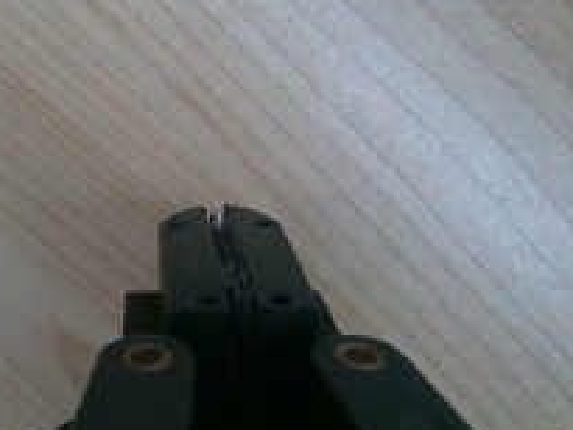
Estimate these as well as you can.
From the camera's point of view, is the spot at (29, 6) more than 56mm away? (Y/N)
Y
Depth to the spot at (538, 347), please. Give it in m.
0.135m.
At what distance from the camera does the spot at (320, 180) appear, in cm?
12.9cm.
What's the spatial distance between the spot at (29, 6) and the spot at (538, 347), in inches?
Around 5.0in.
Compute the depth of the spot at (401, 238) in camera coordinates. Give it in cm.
I'd estimate 13.1cm.
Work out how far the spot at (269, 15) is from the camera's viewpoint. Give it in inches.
Roughly 5.0in from the viewpoint.
